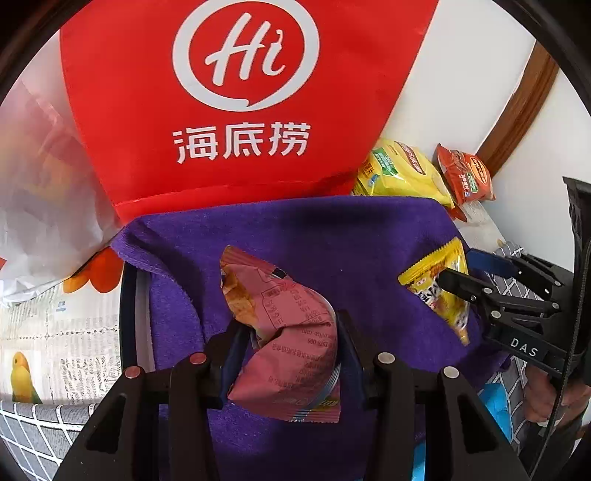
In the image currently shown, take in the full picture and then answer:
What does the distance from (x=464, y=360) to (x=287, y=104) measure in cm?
26.8

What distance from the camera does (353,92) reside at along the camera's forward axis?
12.1 cm

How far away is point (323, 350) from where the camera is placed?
90 millimetres

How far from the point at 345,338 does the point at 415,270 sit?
13.2 cm

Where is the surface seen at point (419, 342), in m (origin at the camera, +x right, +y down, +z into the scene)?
(0.114, 0.076, 0.168)

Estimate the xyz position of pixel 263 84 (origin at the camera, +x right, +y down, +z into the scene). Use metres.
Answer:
(-0.017, -0.104, 0.107)

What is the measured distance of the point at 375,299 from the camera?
186mm

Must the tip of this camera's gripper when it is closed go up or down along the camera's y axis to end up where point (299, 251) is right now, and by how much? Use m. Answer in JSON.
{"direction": "up", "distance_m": 0.040}

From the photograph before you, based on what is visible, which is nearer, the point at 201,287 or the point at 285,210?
the point at 201,287

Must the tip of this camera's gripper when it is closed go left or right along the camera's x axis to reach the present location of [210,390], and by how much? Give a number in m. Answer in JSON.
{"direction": "left", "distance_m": 0.027}

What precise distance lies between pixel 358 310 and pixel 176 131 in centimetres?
19.0

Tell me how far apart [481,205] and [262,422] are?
0.54 m

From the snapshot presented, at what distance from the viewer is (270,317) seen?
0.306ft

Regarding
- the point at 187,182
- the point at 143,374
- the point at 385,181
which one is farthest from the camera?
the point at 385,181

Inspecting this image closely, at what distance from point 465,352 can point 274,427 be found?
7.49 inches

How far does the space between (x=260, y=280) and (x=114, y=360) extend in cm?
14.3

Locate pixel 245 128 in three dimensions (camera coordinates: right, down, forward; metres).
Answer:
(-0.030, -0.085, 0.131)

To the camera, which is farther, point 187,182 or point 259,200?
point 259,200

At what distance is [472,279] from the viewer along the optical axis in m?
0.13

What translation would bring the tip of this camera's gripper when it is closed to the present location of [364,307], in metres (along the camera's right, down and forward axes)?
(0.062, 0.008, 0.050)

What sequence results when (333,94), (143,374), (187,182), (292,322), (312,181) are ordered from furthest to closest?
1. (312,181)
2. (187,182)
3. (333,94)
4. (292,322)
5. (143,374)

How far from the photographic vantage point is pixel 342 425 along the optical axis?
0.407 feet

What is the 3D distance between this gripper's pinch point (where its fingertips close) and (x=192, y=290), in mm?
80

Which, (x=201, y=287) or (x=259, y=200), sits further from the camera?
(x=259, y=200)

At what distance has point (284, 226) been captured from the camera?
194 mm

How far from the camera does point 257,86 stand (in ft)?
0.35

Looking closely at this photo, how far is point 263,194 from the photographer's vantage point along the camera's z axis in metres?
0.18
